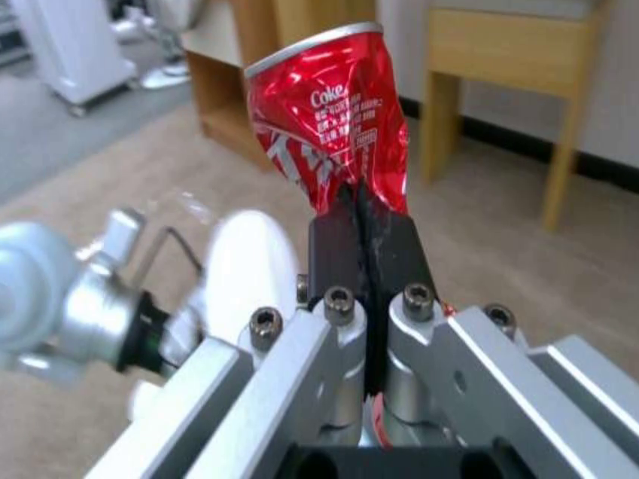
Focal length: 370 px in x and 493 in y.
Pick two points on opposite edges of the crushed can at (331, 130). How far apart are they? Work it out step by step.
Real span ≈ 5.2 cm
Edge pixels: (262, 147), (402, 113)
Apparent span = √((402 - 262)² + (147 - 113)²) = 144 px
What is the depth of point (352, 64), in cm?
11.7
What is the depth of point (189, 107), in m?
1.73
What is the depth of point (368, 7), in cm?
114.6
